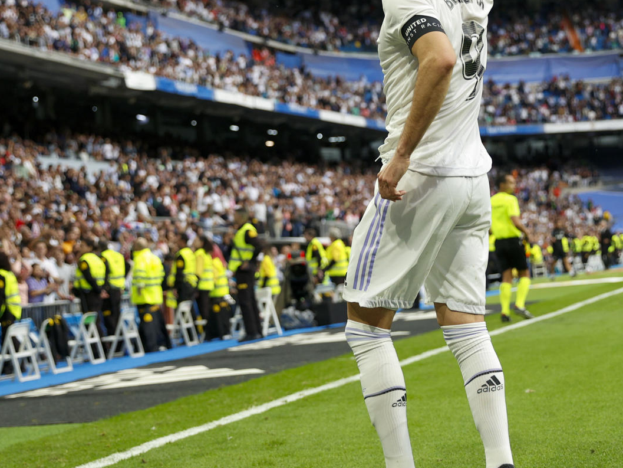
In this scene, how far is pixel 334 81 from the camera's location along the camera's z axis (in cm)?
4429

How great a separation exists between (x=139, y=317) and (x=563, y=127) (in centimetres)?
3644

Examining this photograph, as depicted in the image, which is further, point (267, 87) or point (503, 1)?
point (503, 1)

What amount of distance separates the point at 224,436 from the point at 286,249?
49.2 feet

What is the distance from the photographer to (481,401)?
3.62 m

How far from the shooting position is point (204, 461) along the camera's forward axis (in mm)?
5334

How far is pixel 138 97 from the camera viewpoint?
111 feet

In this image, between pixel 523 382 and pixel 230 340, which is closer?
pixel 523 382

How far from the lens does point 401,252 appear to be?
366 centimetres

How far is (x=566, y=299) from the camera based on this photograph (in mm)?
16965

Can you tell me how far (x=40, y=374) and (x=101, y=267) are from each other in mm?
2139

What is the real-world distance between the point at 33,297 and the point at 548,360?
9.65m

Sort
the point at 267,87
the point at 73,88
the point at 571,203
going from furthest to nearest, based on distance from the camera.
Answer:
1. the point at 571,203
2. the point at 267,87
3. the point at 73,88

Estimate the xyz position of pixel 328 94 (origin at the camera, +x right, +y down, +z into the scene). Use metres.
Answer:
(0.75, -6.35, 41.68)

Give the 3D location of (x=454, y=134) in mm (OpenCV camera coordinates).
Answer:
(585, -408, 3733)

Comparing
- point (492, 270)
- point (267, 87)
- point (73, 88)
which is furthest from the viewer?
point (267, 87)

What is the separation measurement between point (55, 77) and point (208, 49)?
10.8 meters

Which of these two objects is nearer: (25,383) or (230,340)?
(25,383)

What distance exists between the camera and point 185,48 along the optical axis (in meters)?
36.0

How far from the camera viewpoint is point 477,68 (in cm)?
393

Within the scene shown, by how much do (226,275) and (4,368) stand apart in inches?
191

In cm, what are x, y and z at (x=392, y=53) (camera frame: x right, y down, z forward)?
(33, -74, 376)

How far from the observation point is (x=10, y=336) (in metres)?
12.3
